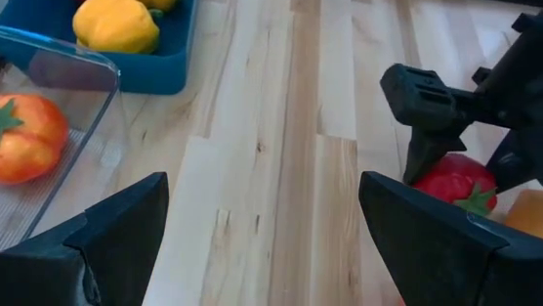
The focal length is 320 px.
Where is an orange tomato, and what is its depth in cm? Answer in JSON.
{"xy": [12, 134], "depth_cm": 24.5}
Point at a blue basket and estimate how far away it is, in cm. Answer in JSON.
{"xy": [40, 9], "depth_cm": 36.0}
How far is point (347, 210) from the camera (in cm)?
29.5
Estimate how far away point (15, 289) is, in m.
0.043
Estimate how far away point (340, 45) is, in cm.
40.8
